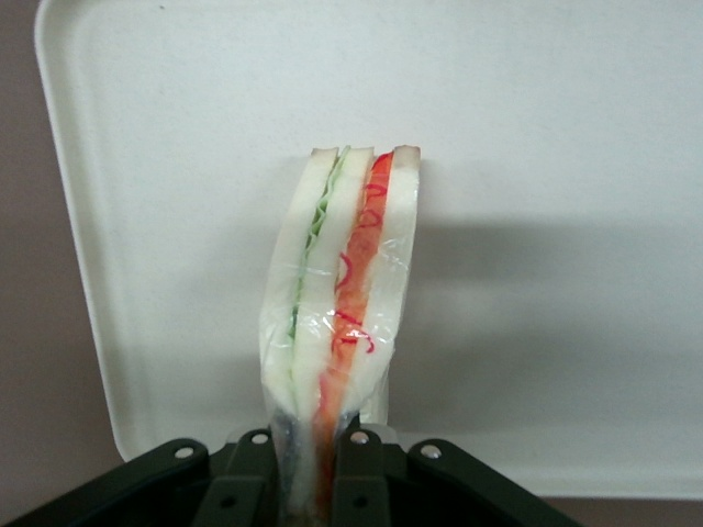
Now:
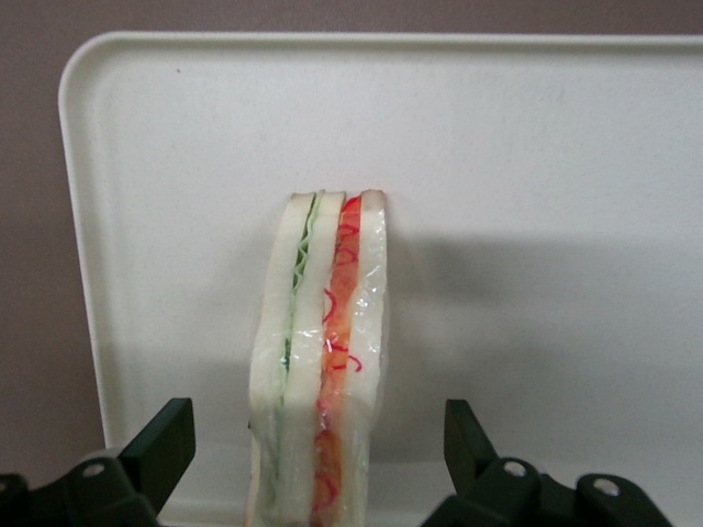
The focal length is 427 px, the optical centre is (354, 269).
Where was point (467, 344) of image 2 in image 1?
[475, 291]
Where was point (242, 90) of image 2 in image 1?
[230, 26]
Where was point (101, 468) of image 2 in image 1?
on the gripper
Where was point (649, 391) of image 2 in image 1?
[664, 334]
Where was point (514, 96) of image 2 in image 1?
[520, 21]
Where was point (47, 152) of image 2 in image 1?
[28, 101]
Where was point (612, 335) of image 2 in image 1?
[625, 276]
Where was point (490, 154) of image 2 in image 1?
[495, 86]
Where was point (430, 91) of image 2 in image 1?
[430, 20]
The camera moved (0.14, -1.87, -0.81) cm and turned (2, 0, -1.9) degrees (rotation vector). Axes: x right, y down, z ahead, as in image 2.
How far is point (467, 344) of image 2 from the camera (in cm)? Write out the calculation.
Same point in image 1: (475, 291)
Lens distortion: small
Corrected for the turn = (475, 291) rotated by (-2, 0, 1.9) degrees = (474, 310)
Shift in y = 310 - 344 = -34 px
Pixels from centre = 310 - 269 = 41 px
Depth = (focal length * move down - pixels from centre * move ahead) / shift = (427 * (-1.87) - 41 * (-0.81)) / (-34) = (-798.49 - (-33.21)) / (-34) = -765.28 / (-34) = 22.5 cm
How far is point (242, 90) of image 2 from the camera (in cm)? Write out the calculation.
Same point in image 1: (230, 26)
Lens distortion: small
Corrected for the turn = (230, 26) rotated by (-2, 0, 1.9) degrees = (240, 41)
Shift in y = 41 - 90 = -49 px
Pixels from centre = 41 - 269 = -228 px
Depth = (focal length * move down - pixels from centre * move ahead) / shift = (427 * (-1.87) - (-228) * (-0.81)) / (-49) = (-798.49 - 184.68) / (-49) = -983.17 / (-49) = 20.1 cm
